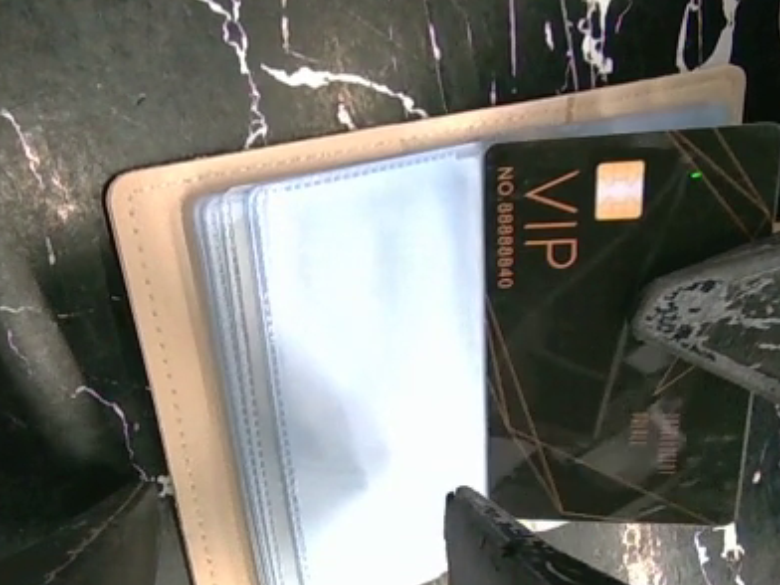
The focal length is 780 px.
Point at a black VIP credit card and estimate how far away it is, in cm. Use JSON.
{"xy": [607, 426], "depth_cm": 17.2}
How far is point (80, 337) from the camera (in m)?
0.138
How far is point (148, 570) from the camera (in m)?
0.140
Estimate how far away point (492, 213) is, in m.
0.160
